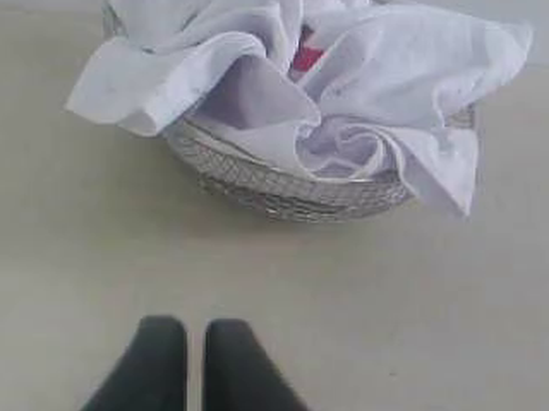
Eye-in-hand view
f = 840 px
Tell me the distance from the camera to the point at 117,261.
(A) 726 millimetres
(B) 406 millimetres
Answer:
B
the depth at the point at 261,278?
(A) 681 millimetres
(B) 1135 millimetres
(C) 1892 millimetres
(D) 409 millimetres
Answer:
D
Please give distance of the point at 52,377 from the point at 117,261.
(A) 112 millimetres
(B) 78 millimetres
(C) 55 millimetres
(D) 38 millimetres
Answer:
B
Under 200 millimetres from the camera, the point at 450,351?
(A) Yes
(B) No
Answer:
B
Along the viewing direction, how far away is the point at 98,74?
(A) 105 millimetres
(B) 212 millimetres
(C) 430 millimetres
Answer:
C
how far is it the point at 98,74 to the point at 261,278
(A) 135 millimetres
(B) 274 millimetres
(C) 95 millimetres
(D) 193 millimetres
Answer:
A
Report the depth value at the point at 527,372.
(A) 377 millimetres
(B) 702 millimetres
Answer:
A
